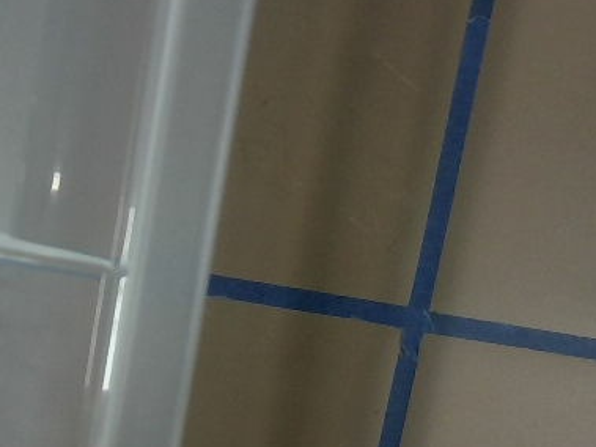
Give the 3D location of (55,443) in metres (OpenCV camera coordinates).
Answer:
(-0.107, 0.097, 0.314)

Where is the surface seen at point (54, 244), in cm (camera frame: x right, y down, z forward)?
(-10.5, 0.9, 30.8)

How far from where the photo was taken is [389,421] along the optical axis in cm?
34.4

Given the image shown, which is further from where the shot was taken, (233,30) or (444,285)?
(444,285)

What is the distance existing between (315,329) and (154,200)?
9.3 cm

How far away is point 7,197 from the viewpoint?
0.303 meters

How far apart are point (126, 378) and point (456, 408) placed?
0.506 ft

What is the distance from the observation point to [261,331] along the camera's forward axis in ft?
1.079

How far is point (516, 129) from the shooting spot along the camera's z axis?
0.339m

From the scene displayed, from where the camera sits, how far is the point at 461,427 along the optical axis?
1.149 feet

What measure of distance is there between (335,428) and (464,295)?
0.281ft

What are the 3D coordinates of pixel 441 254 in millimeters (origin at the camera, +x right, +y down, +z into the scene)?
(65, 14, 340)

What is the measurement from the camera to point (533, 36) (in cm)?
33.6

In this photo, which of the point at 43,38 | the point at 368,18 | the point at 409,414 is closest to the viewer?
the point at 43,38

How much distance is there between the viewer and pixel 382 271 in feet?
1.102

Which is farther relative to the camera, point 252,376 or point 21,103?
point 252,376

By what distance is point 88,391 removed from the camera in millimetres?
315

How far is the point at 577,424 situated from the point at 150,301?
212 millimetres

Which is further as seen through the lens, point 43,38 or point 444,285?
point 444,285

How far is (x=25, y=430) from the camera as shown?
31.1 centimetres

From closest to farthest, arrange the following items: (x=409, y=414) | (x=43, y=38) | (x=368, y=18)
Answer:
(x=43, y=38) < (x=368, y=18) < (x=409, y=414)

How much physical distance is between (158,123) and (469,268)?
0.155 metres

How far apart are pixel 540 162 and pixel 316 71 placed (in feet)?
0.361
